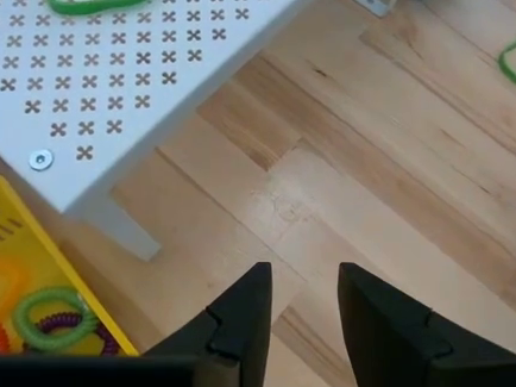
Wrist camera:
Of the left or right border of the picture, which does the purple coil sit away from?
right

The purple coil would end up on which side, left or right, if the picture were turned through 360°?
left

